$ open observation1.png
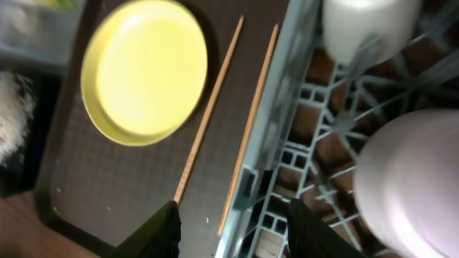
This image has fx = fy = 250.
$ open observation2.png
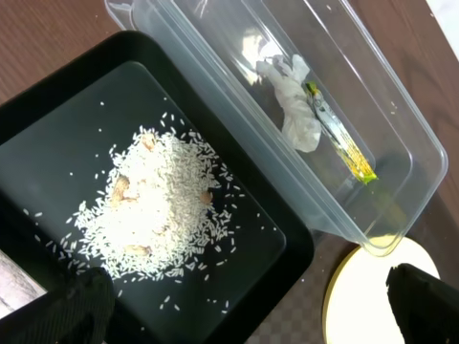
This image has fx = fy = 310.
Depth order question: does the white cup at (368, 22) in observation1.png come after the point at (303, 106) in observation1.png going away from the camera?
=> no
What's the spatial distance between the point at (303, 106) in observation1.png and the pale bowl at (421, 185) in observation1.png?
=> Roughly 13.1cm in a straight line.
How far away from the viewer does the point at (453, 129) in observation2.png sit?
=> Estimated at 44.3cm.
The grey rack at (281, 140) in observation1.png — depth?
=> The depth is 22.7cm.
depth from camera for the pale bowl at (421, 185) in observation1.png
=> The depth is 14.4cm.
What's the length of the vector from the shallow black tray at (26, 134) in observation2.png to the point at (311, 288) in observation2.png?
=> I'd say 31.8cm.
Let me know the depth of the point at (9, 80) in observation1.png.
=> The point at (9, 80) in observation1.png sits about 41.1cm away.
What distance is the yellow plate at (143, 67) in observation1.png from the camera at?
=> It's 32.7cm away.
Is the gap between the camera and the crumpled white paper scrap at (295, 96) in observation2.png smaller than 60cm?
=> yes
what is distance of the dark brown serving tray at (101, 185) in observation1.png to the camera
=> The camera is 33.4cm from the dark brown serving tray at (101, 185) in observation1.png.
